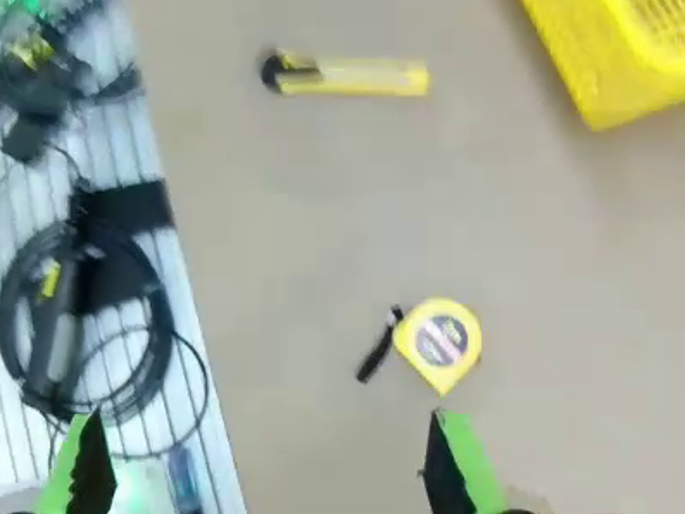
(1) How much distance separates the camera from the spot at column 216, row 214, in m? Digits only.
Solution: 0.514
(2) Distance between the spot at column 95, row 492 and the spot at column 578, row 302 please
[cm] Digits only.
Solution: 43.1
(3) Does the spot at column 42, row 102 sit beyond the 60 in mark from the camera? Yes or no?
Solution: no
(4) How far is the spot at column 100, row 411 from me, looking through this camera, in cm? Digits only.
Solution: 63.8
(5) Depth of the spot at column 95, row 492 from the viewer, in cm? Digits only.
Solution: 11.7
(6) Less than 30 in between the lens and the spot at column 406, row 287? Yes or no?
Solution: yes
